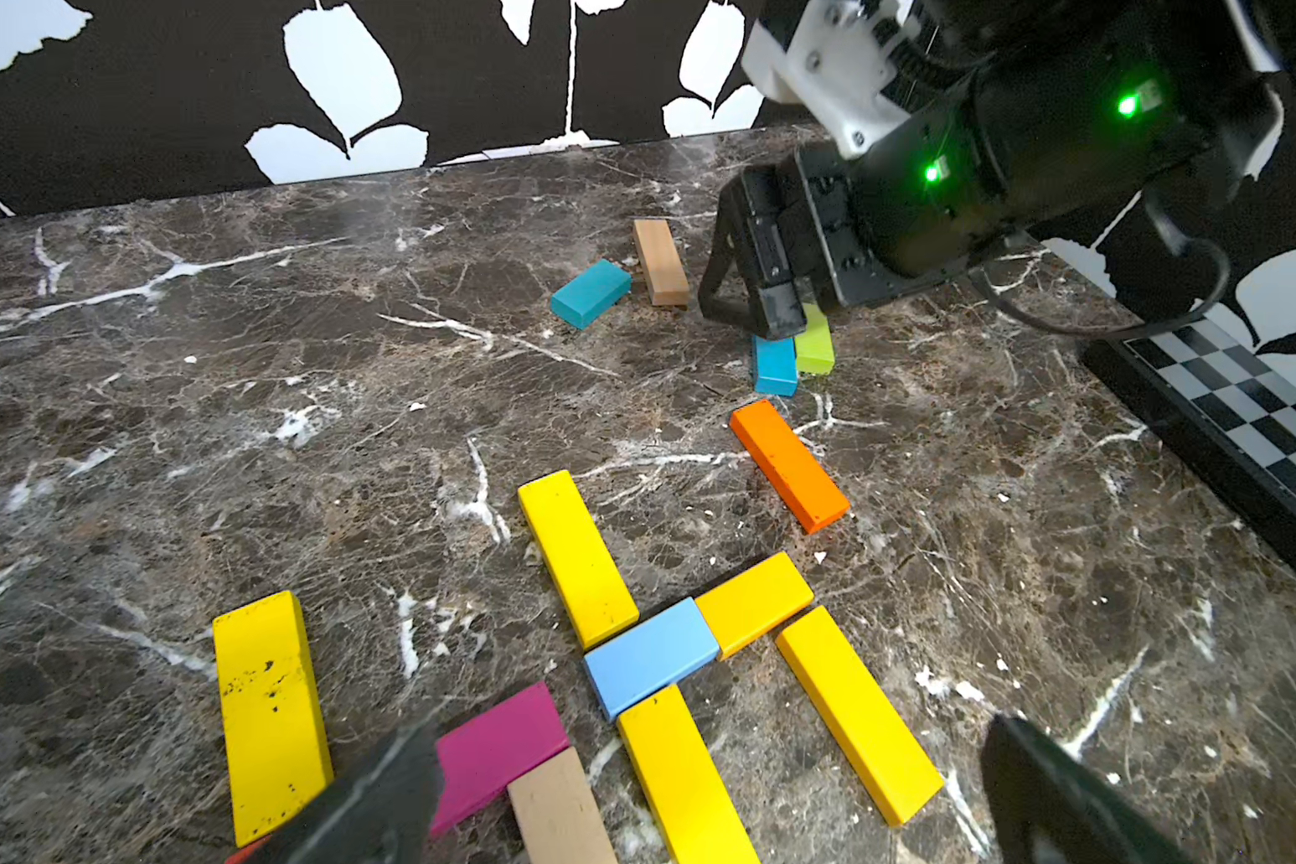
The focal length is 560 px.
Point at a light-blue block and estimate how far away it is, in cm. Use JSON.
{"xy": [668, 643], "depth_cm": 27.5}
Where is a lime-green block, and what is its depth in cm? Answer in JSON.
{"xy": [819, 353], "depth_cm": 42.5}
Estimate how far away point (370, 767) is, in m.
0.080
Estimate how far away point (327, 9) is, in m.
0.433
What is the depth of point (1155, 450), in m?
0.447
